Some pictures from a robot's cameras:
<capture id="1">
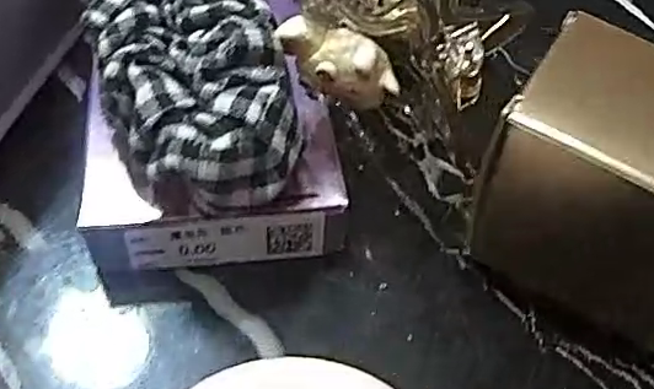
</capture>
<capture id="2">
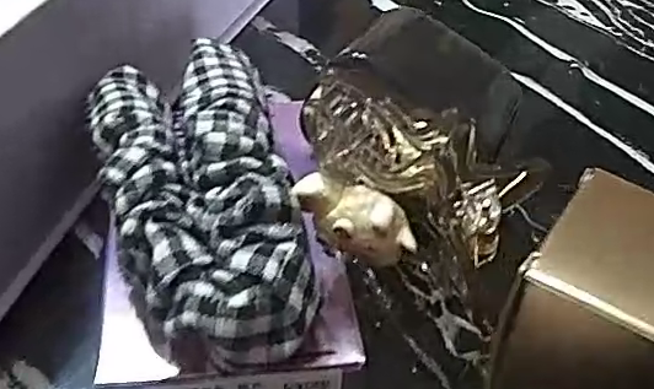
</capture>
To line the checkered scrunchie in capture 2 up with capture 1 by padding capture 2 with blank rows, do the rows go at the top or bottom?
bottom

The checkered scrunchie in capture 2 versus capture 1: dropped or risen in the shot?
dropped

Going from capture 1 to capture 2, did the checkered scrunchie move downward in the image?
yes

